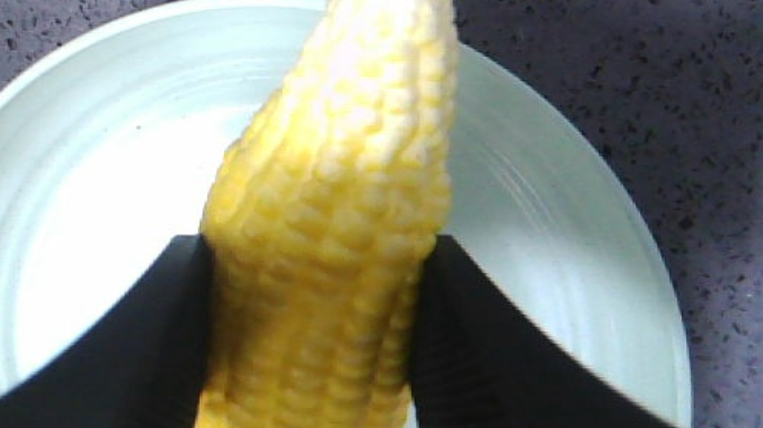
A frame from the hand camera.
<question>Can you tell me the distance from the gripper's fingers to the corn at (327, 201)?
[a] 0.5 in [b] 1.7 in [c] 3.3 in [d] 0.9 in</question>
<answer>[d]</answer>
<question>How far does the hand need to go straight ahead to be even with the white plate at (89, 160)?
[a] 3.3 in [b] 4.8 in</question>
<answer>[a]</answer>
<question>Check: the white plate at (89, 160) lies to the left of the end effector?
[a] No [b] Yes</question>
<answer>[b]</answer>
